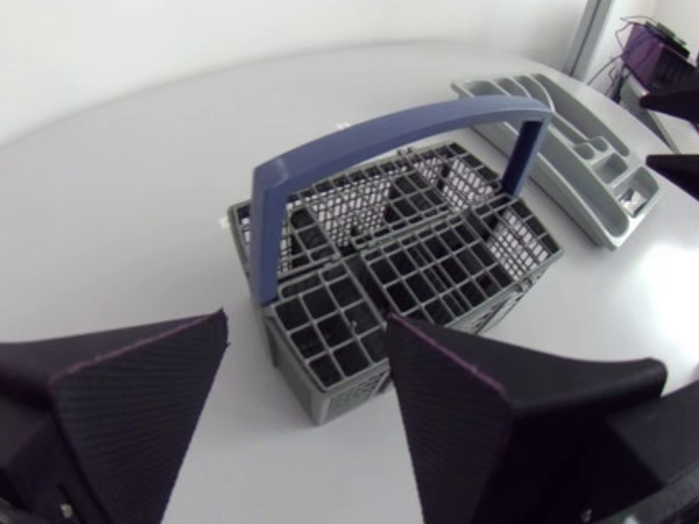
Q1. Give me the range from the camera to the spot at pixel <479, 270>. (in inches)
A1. 10.0 inches

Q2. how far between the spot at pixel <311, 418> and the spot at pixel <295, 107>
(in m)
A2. 0.451 metres

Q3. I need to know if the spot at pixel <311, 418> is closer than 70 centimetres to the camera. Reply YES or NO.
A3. YES

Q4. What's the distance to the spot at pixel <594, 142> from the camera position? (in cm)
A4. 53.9 centimetres

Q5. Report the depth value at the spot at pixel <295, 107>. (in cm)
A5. 53.9 centimetres

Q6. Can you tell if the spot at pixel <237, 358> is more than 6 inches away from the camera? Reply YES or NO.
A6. YES

